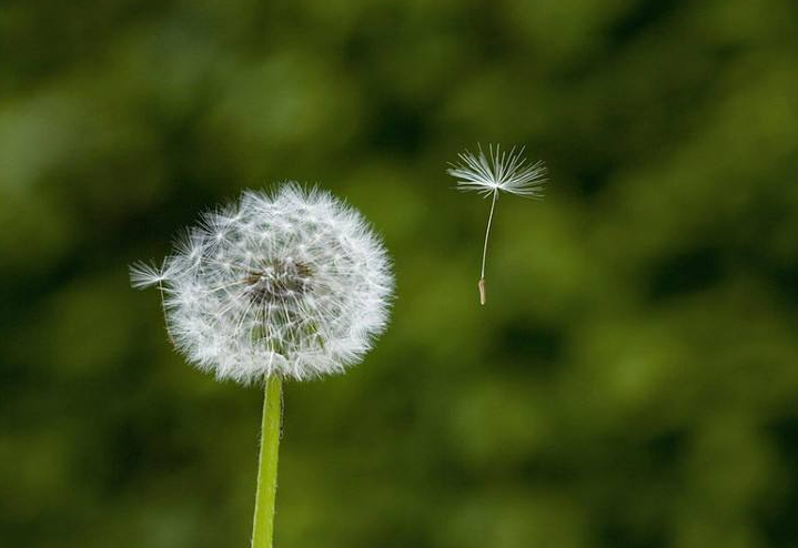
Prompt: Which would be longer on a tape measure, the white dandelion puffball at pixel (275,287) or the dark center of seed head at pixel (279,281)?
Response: Going with the white dandelion puffball.

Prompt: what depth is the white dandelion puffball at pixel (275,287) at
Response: I'd say 29.8 centimetres.

